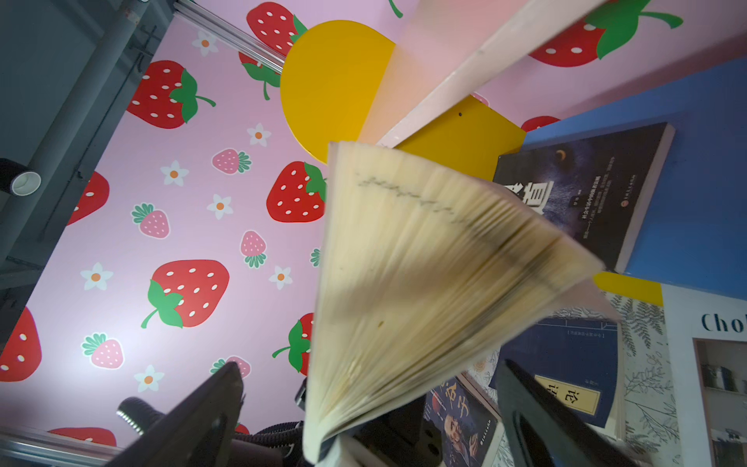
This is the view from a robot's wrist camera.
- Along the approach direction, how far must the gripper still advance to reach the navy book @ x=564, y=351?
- The navy book @ x=564, y=351 is 21.1cm ahead.
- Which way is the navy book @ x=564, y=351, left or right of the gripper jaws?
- My answer: right.
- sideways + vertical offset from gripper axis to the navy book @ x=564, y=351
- It's 30.0cm to the right and 24.8cm down in the gripper's frame.
